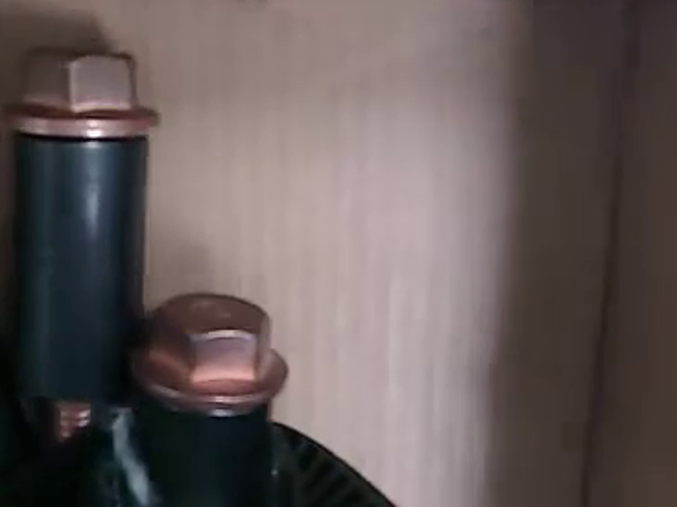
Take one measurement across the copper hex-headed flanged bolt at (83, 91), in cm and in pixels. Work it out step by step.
True size ≈ 1.2 cm
Edges: (83, 52), (83, 137)
Size in the image = 137 - 52 = 85 px
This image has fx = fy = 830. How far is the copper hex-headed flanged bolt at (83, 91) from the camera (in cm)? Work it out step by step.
Depth = focal length × true size / size in the image = 830 × 1.2 / 85 = 11.7 cm
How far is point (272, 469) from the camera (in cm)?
12.5
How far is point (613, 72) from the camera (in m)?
0.14
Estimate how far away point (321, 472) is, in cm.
11.9
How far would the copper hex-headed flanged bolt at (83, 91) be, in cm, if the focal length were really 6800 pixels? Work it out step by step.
Depth = focal length × true size / size in the image = 6800 × 1.2 / 85 = 96.0 cm
